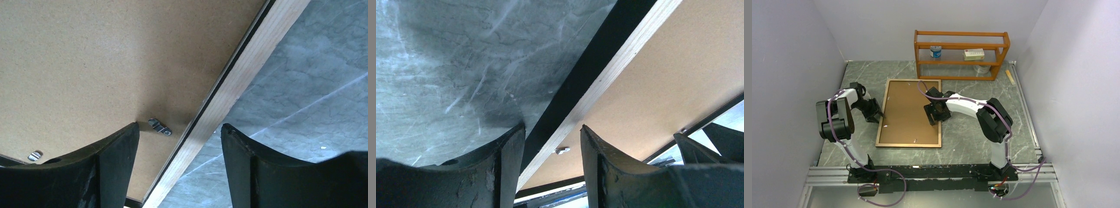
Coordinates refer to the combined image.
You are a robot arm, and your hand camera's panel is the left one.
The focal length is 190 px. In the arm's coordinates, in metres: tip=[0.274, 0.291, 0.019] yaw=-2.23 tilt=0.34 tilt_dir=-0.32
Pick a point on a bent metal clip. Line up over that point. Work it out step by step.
Bent metal clip: at (160, 126)
Going straight down, the gripper lands at: (181, 122)
Gap right in the image ~ -0.018 m
Gap up in the image ~ -0.005 m
Image right, in the arm's axes = (cos(yaw), sin(yaw)) = (cos(-2.23), sin(-2.23)) = (-0.612, -0.790)
Image up, in the arm's axes = (-sin(yaw), cos(yaw)) = (0.790, -0.612)
Move = gap right * image right + gap up * image up = -0.018 * (-0.612, -0.790) + (-0.005) * (0.790, -0.612) = (0.007, 0.017) m
New position = tip + move = (0.274, 0.291) + (0.007, 0.017) = (0.281, 0.308) m
Length of the move = sqrt(0.007**2 + 0.017**2) = 0.018 m
Lined up before the move (within 0.02 m)? 0.018 < 0.02, so yes
